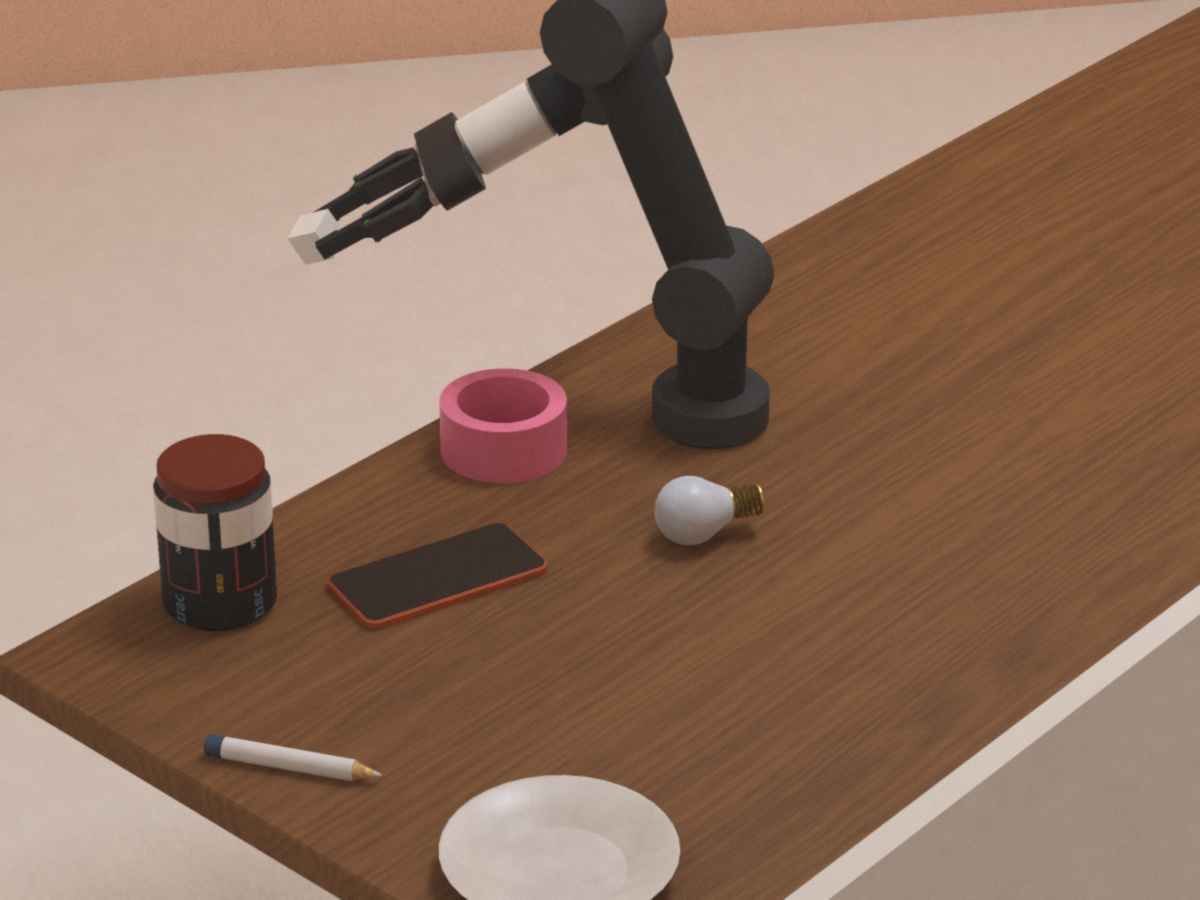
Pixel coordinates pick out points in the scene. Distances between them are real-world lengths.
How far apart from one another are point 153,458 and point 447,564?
1.46 metres

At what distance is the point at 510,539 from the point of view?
2482 millimetres

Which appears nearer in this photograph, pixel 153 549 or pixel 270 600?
pixel 270 600

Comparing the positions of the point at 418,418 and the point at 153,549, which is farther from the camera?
the point at 418,418

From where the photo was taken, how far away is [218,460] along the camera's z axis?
2.35 meters

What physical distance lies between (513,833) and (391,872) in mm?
89

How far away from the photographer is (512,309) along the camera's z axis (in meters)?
4.18

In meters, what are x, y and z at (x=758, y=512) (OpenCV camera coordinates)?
(0.124, 0.049, 2.492)

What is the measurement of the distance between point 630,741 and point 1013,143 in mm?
1065

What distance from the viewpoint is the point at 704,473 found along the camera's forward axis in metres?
2.58

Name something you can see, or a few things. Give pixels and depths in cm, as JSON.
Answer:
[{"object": "bulb", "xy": [702, 508], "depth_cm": 245.9}, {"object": "plate", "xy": [559, 842], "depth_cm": 216.2}]

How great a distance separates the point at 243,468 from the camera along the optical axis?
92.24 inches

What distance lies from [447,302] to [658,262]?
0.30m

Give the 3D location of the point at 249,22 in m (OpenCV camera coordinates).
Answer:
(-0.528, -0.644, 4.784)

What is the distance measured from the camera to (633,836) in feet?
7.08

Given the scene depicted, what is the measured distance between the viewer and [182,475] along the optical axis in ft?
7.66

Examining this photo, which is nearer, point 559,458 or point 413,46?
point 559,458

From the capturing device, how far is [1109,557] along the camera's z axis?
2479 millimetres
